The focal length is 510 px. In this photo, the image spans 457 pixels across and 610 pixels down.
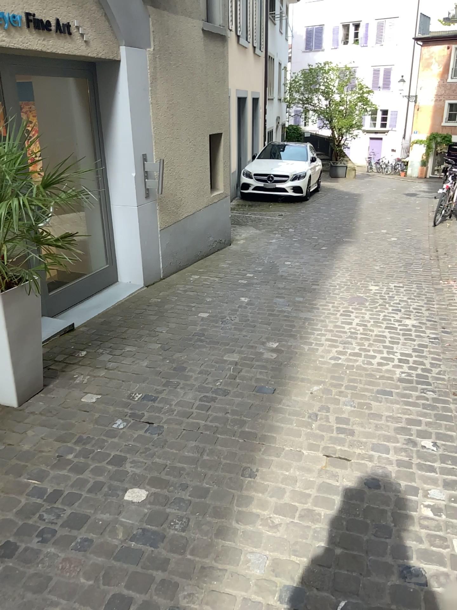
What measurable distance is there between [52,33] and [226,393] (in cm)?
273

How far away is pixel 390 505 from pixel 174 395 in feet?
4.56

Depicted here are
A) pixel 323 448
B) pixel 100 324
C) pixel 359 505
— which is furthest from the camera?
pixel 100 324

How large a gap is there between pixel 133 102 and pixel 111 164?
59cm

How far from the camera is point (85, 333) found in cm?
399

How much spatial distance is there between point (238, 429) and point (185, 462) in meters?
0.39

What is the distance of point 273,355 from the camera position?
143 inches

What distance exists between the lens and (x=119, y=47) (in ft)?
13.9

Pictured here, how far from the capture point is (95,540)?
1956mm

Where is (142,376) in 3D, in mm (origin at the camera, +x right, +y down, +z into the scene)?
(-549, 506, 3283)

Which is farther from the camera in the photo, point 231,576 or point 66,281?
point 66,281

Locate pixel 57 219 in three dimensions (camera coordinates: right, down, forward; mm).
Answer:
(-1184, -549, 3520)

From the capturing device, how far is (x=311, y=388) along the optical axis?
317 cm

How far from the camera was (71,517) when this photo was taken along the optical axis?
6.80 feet

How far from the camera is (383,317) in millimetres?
4402

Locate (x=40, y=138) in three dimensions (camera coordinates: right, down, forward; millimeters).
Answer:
(-1699, -1452, 4598)

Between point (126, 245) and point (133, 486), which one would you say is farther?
point (126, 245)

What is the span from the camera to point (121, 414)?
284cm

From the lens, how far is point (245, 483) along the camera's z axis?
7.53 ft

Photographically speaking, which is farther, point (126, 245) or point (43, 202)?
point (126, 245)

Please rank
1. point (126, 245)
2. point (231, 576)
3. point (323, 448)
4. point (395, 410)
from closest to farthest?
point (231, 576) → point (323, 448) → point (395, 410) → point (126, 245)

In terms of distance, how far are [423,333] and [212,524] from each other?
2655 mm

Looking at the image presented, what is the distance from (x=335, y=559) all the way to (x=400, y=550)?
0.86 ft
